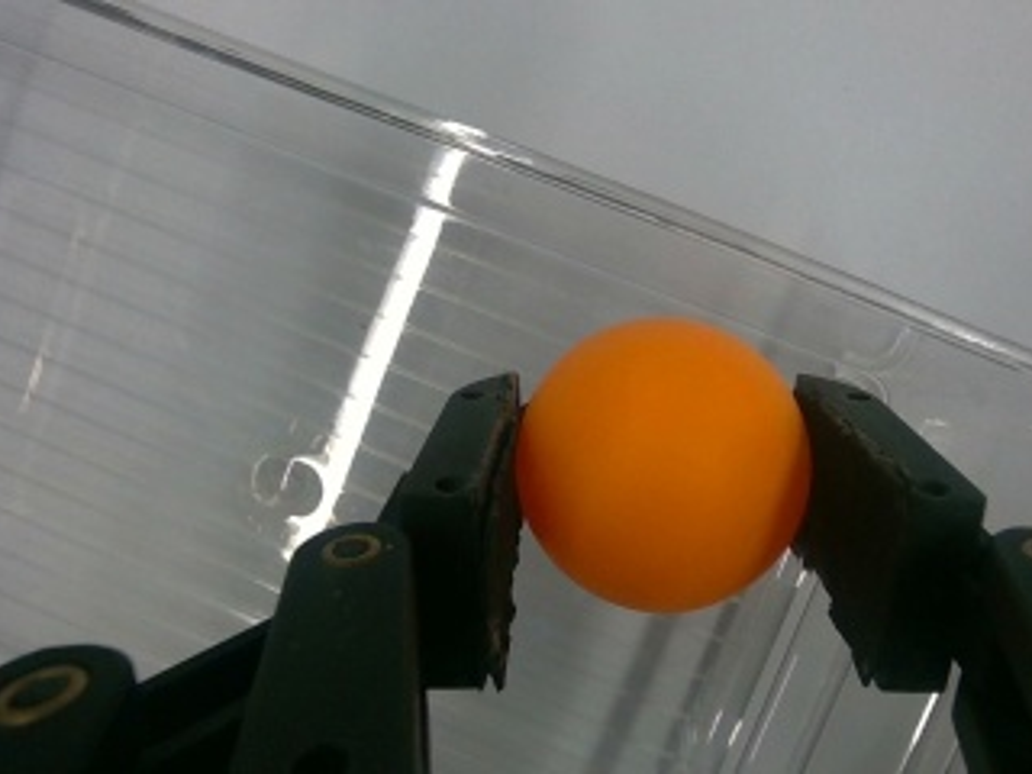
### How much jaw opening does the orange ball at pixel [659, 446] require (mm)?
The estimated width of the orange ball at pixel [659, 446] is 35 millimetres.

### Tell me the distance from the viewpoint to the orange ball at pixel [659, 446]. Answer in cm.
The estimated depth of the orange ball at pixel [659, 446] from the camera is 7.6 centimetres.

